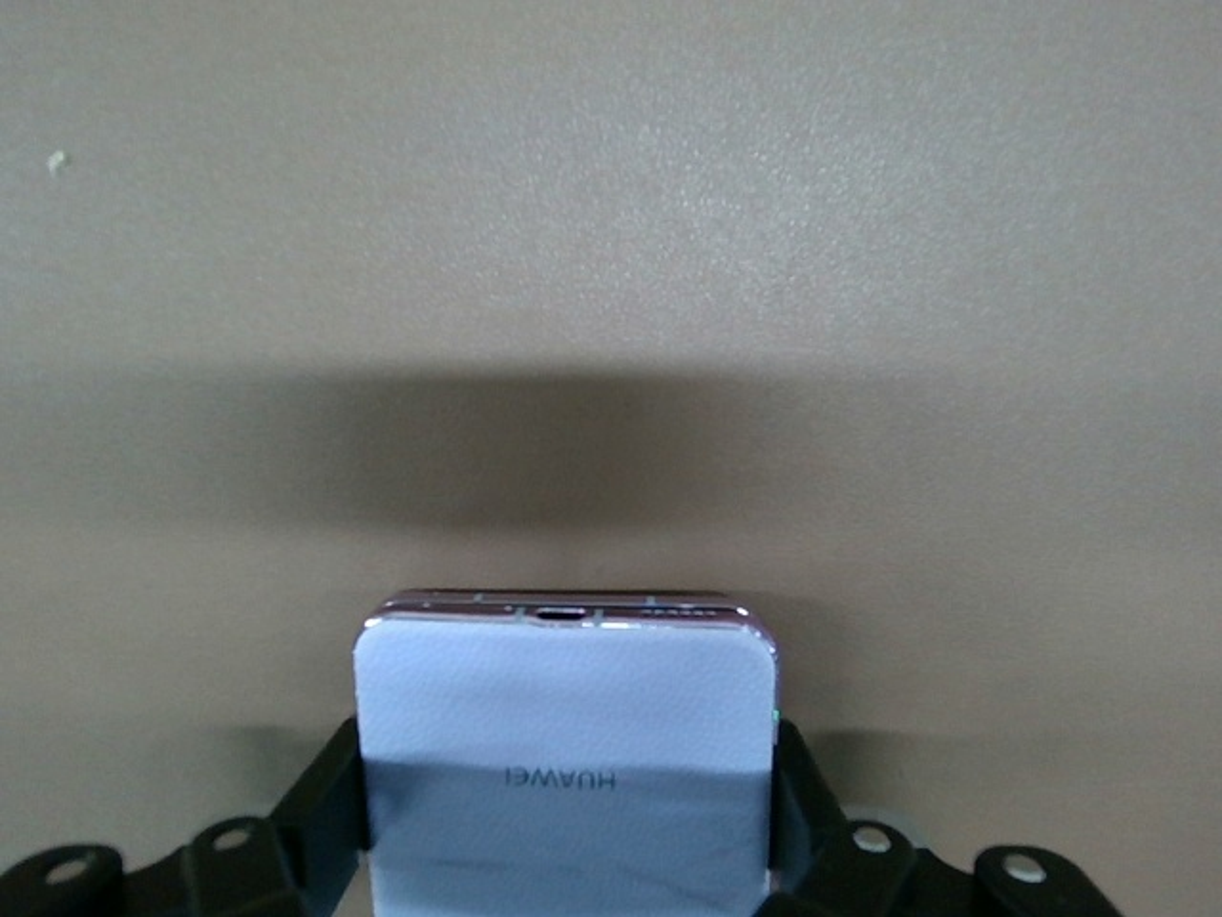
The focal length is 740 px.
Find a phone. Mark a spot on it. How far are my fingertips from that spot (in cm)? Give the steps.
Where the fingertips would meet: at (570, 746), depth ≈ 16.4 cm
Phone: at (566, 746), depth ≈ 12.8 cm
Ahead = object depth − fingertip depth = 12.8 − 16.4 = -3.6 cm
Right of the fingertips ≈ 0.2 cm
Down from the fingertips ≈ -1.4 cm
Straight-line distance = √(ahead² + right² + down²) = √((-3.6)² + 0.2² + (-1.4)²) = 3.9 cm
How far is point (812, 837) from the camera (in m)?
0.11
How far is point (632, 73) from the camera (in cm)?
11.9
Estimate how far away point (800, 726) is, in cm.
14.1
